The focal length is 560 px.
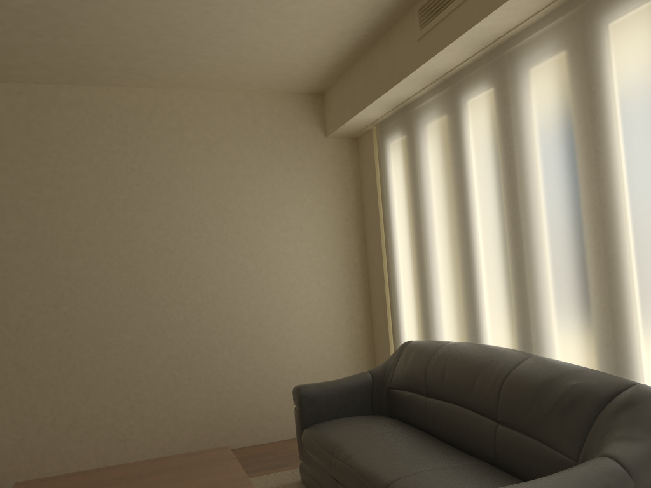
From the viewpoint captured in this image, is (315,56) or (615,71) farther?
(315,56)

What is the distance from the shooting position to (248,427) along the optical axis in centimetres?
468

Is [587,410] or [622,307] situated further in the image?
[622,307]

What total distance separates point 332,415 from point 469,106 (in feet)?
7.11

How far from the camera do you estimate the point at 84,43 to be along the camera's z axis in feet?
12.1

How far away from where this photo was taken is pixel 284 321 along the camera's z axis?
4.85 m

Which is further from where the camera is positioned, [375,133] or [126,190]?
[375,133]

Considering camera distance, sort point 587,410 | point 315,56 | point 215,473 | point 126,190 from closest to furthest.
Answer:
point 587,410, point 215,473, point 315,56, point 126,190

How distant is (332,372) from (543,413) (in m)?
2.74

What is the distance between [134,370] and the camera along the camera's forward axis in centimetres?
442

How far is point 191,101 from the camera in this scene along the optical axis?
4721 millimetres

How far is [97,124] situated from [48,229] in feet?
2.95

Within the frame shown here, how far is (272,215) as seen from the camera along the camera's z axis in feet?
16.0

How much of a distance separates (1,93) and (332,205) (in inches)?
108

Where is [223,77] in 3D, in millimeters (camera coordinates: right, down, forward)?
(-813, -1329, 4491)

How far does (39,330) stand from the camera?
422 cm

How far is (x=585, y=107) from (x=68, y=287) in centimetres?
373

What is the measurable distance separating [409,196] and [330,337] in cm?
150

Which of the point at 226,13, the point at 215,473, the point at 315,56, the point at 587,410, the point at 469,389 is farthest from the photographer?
the point at 315,56

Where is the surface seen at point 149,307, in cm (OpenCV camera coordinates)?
(-140, 51, 449)

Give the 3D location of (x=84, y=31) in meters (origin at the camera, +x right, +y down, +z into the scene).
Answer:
(-1.50, -1.33, 3.52)

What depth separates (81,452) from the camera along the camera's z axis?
426cm

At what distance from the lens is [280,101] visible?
4.98 meters
